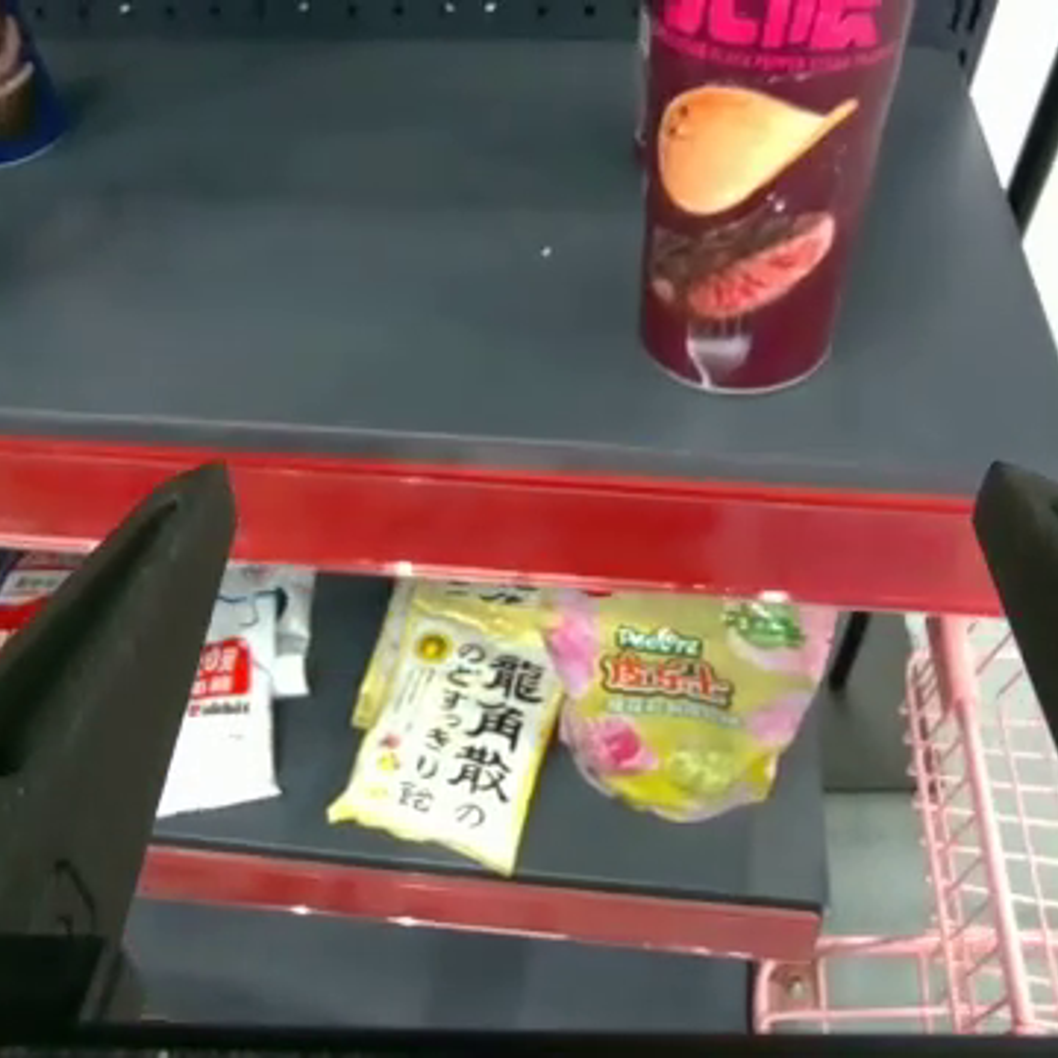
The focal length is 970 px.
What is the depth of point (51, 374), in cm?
34.1
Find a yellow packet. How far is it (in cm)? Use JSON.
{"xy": [468, 721], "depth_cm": 68.5}
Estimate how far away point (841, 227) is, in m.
0.274
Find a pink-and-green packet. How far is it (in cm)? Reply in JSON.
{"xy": [683, 692], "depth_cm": 57.9}
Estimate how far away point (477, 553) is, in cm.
31.6
